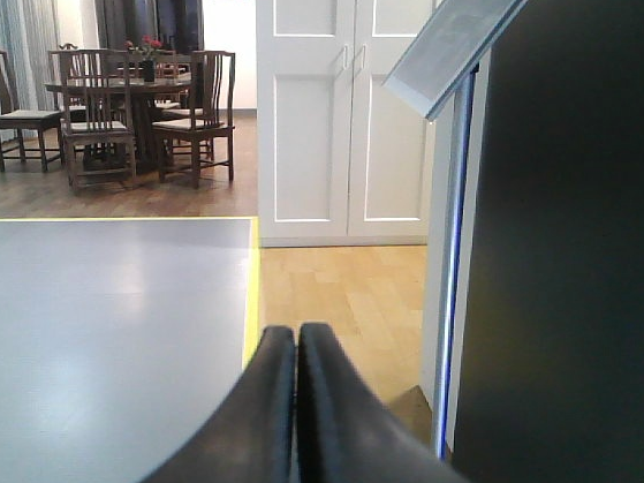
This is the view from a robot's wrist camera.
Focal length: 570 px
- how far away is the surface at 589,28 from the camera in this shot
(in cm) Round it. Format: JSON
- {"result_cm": 77}
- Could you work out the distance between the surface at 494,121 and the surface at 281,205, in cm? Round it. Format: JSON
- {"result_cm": 189}
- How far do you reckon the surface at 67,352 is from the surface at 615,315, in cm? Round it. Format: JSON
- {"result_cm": 179}
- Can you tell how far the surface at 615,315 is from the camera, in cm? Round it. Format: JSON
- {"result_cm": 74}
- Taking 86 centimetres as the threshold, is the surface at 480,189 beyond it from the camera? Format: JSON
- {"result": true}
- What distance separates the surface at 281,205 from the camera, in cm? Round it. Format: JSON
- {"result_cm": 290}
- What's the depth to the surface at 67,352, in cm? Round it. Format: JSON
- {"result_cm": 197}
